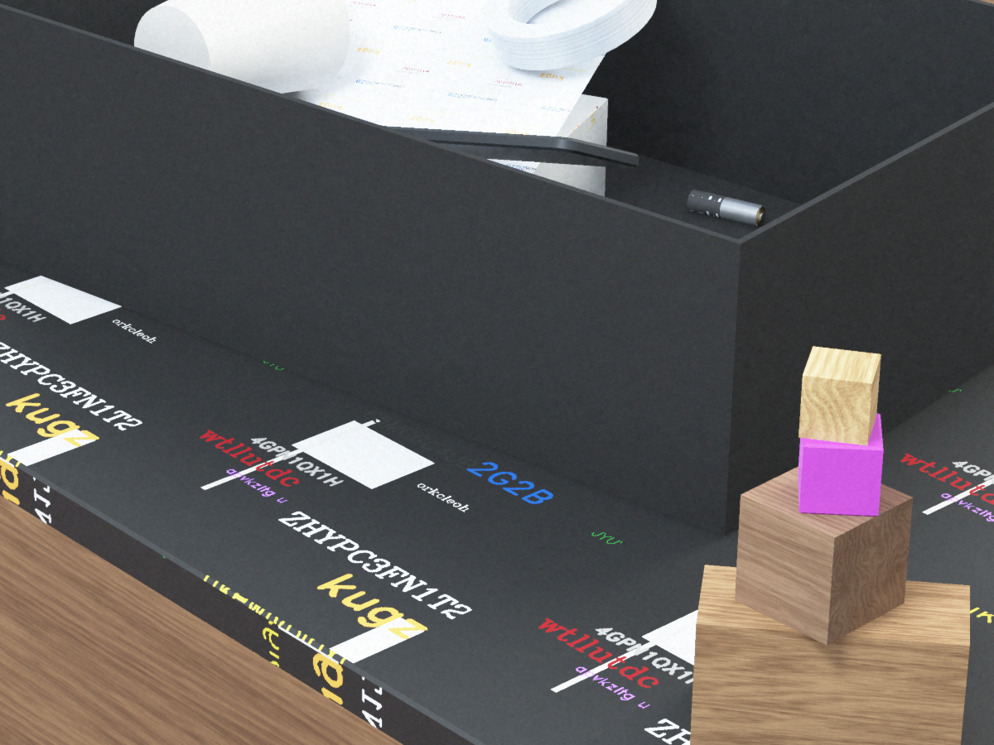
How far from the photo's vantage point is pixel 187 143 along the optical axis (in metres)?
1.914

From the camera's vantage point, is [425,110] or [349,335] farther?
[425,110]

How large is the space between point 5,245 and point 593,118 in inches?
14.91

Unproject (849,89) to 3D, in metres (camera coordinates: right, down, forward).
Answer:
(0.224, -0.180, 2.096)

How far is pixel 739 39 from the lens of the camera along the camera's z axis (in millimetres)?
2138

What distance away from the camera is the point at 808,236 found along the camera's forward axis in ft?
5.683

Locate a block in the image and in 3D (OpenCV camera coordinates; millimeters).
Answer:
(834, 682), at (158, 146, 1546)

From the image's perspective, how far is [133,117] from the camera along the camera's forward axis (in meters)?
1.936

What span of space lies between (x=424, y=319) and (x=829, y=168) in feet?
1.303

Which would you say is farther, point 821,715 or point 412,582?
point 412,582

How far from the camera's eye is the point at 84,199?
198.8 cm

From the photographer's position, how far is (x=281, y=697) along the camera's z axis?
3156 millimetres

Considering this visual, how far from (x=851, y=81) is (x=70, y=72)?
0.497m

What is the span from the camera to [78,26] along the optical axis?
2.119 meters

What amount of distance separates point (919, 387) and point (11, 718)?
1450 mm

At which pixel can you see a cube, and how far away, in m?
(839,396), 1.496 m

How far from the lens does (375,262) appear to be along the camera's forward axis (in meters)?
1.850

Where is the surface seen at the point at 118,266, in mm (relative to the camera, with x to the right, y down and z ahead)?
(-229, -64, 1990)

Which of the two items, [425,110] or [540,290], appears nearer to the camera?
[540,290]
